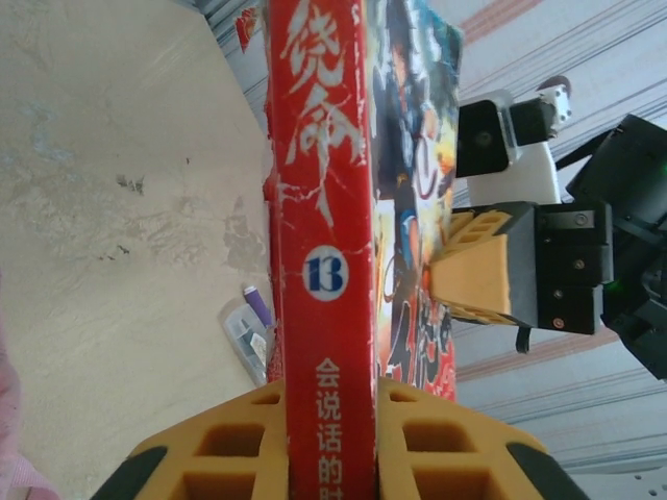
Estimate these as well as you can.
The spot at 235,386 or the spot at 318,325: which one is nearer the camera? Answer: The spot at 318,325 is closer to the camera.
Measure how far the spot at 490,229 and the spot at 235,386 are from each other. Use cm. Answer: Close to 32.4 cm.
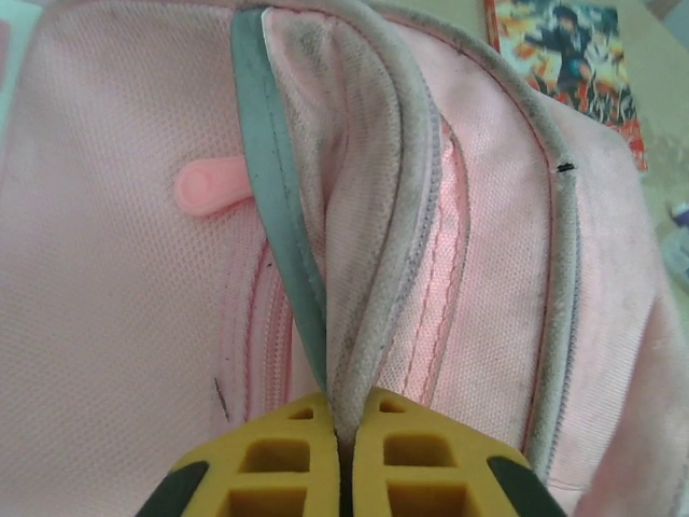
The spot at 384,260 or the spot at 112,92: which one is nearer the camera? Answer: The spot at 384,260 is closer to the camera.
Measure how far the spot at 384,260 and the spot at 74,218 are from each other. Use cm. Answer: Close to 10.9 cm.
